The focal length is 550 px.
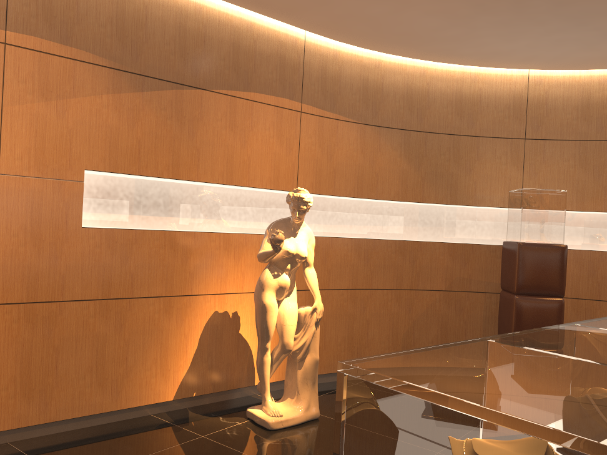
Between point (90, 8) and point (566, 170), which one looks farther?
point (566, 170)

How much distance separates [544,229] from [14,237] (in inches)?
173

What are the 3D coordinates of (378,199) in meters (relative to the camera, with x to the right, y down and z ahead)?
(0.77, -0.29, 5.67)

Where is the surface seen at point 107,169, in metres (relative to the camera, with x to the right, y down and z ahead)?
(-1.41, -0.42, 3.98)

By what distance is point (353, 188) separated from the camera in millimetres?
5534

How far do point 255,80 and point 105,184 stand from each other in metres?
1.61

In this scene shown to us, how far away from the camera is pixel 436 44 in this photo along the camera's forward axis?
5196 millimetres

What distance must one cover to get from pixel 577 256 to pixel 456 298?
1.33 meters

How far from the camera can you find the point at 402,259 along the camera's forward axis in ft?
19.0

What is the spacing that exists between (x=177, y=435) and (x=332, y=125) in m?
3.10

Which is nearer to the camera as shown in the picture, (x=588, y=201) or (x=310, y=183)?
(x=310, y=183)

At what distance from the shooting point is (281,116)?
499 cm

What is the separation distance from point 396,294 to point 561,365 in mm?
4402

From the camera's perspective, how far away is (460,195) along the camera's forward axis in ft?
19.4

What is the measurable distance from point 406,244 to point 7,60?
394 cm

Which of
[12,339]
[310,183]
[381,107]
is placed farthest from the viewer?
[381,107]

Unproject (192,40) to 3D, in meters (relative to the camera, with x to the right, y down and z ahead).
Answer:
(-0.88, -1.48, 4.38)

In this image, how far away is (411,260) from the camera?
5815 mm

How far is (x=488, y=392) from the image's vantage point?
3.66 ft

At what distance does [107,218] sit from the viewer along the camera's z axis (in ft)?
13.1

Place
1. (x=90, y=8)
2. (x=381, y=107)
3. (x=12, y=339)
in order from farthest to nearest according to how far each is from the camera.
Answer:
(x=381, y=107) → (x=90, y=8) → (x=12, y=339)

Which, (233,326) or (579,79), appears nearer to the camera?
(233,326)

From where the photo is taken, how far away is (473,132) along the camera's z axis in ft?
19.4
